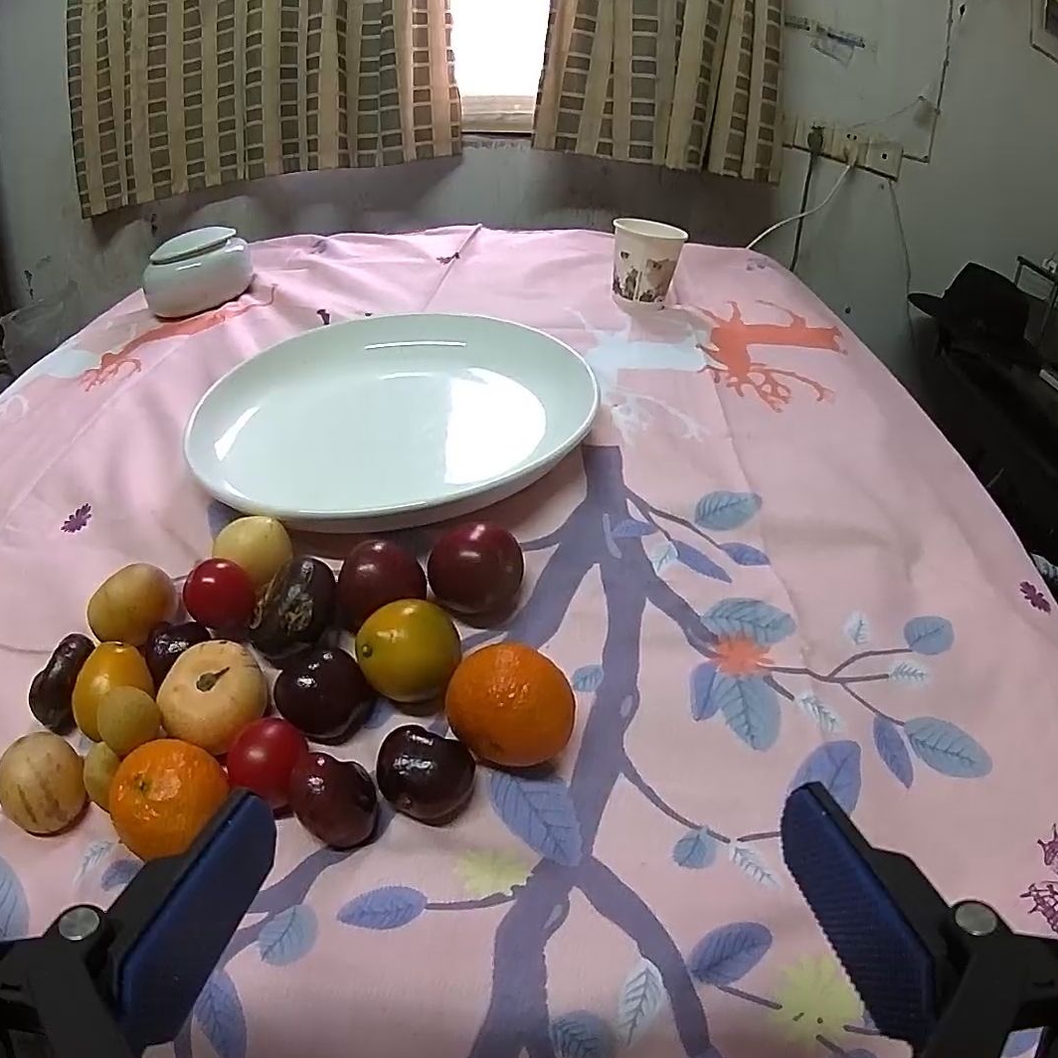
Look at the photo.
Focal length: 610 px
distance between the white plate at (414,418) and the orange at (507,701) - 246 mm.
greater camera distance (the white plate, the orange at (507,701)) - The white plate.
required jaw opening for the dark fruit at (425,773) - 34 mm.
width of the orange at (507,701) - 44 mm.
the dark fruit at (425,773) z-depth - 195 mm.
